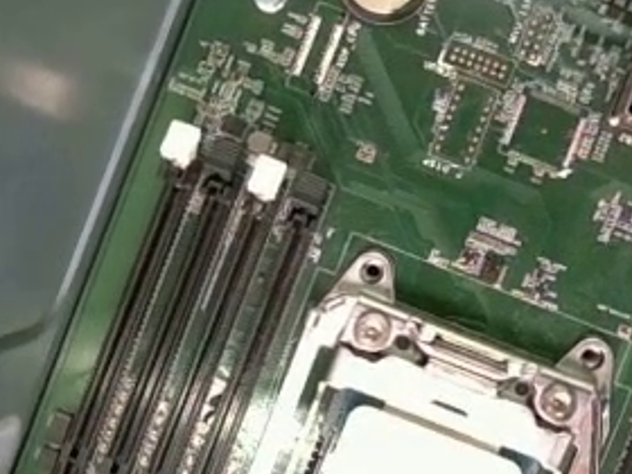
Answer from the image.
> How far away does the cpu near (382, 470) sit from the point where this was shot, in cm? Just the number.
20.6
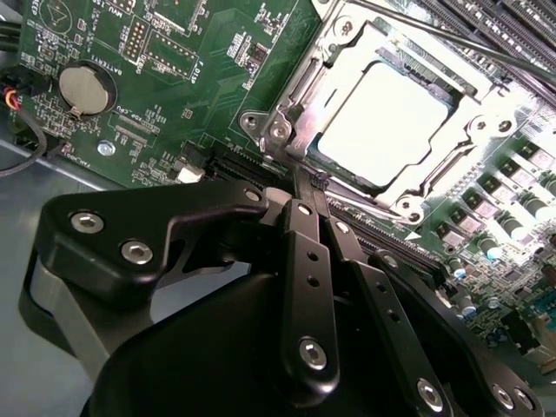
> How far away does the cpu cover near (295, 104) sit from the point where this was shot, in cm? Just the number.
14.0
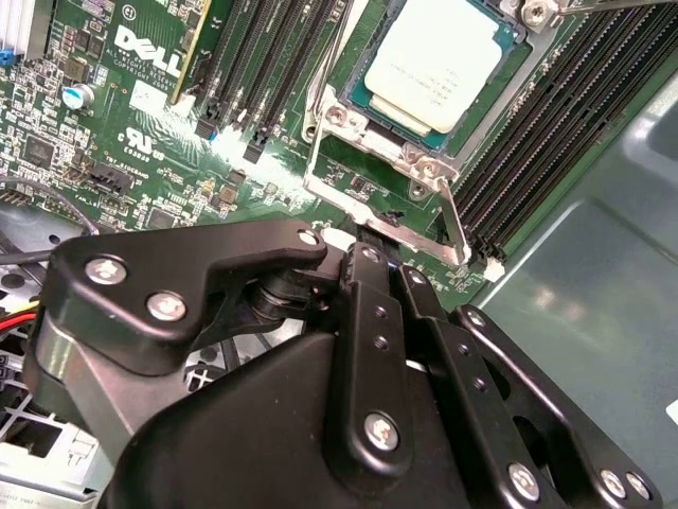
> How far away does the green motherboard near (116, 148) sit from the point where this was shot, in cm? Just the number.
18.4
